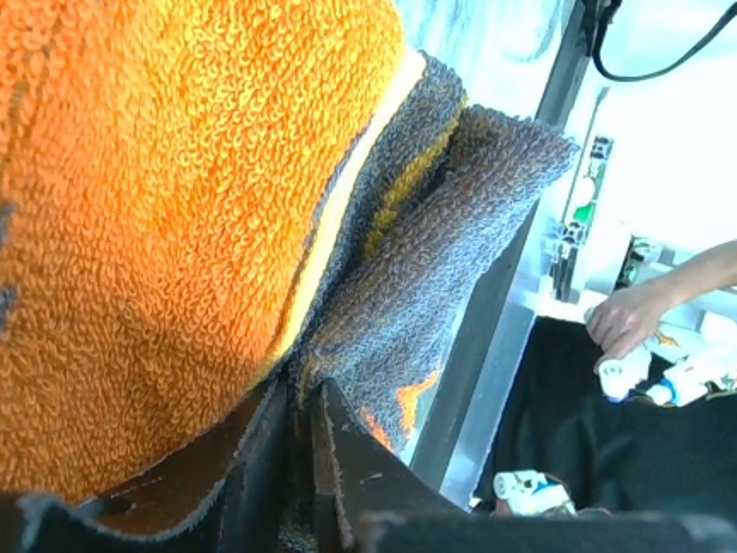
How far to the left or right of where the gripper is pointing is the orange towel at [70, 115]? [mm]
21 mm left
